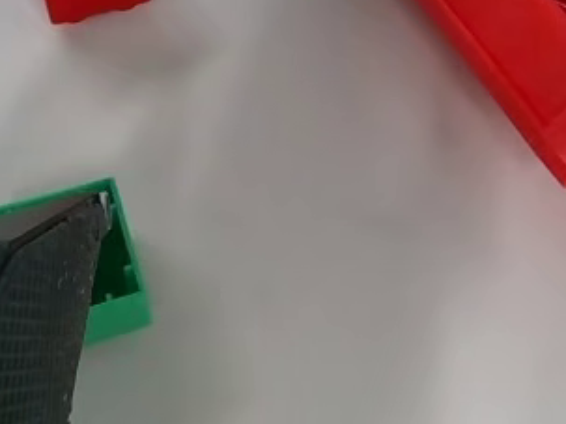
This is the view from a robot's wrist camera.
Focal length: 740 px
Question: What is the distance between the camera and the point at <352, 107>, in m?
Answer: Somewhere near 0.225 m.

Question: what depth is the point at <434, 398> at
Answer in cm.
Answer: I'd estimate 18.4 cm.

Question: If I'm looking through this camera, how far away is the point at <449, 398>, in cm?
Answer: 18.4 cm, roughly.

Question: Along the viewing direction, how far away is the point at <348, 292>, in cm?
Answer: About 19.6 cm.

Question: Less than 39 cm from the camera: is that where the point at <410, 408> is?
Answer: Yes.

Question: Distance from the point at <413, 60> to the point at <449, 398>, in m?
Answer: Close to 0.109 m.

